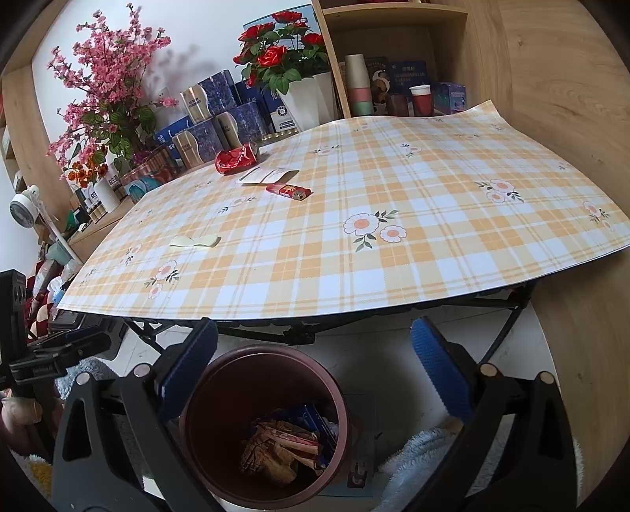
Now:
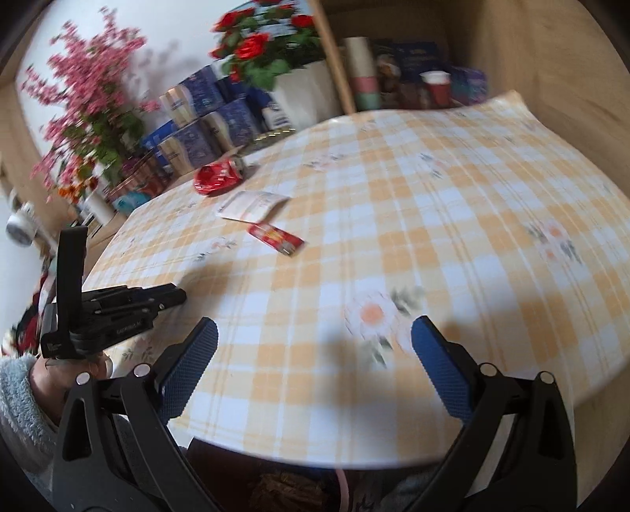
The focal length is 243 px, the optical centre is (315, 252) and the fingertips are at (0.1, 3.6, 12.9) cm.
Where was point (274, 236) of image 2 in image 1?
[289, 188]
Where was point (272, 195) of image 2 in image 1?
[285, 168]
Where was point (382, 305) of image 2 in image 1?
[368, 219]
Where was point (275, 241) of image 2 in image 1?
[290, 191]
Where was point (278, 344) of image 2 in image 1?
[294, 245]
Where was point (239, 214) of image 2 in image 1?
[258, 180]
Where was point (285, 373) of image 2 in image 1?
[299, 260]
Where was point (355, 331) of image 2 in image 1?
[350, 232]
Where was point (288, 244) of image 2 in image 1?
[300, 192]
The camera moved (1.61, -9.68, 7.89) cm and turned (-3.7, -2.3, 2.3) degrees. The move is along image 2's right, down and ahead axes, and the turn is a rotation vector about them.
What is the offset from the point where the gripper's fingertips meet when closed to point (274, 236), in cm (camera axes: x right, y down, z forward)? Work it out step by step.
Same point in image 1: (289, 188)
Lens distortion: small
Corrected for the turn = (289, 188) rotated by (3.7, 2.3, -2.3) degrees = (296, 172)
Parallax in y = 172 - 236 = -64 px
Pixels from centre = 172 - 252 = -80 px
Depth = (focal length × move down - pixels from centre × move ahead) / parallax = (243 × (-9.68) - (-80) × 7.89) / (-64) = (-2352.24 - (-631.2)) / (-64) = -1721.04 / (-64) = 26.9 cm
Right of the camera = (x - centre x) × depth / focal length = (274 - 315) × 26.9 / 243 = -4.5 cm
Down from the camera = (y - centre y) × depth / focal length = (236 - 252) × 26.9 / 243 = -1.8 cm
From the fingertips = (right, down, depth) - fingertips = (-4.5, -1.8, 26.9) - (0.1, 3.6, 12.9) = (-4.6, -5.4, 14.0) cm
If I closed now, would that point be between the fingertips? no
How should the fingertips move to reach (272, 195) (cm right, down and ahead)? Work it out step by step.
Same point in image 1: (285, 168)
Lens distortion: too large to triangulate
Depth ≈ 33.6 cm
Right of the camera ≈ -6.2 cm
Down from the camera ≈ -8.1 cm
From the fingertips = (right, down, depth) - fingertips = (-6.2, -8.1, 33.6) - (0.1, 3.6, 12.9) = (-6.3, -11.7, 20.7) cm
If I closed now, would that point be between the fingertips? no
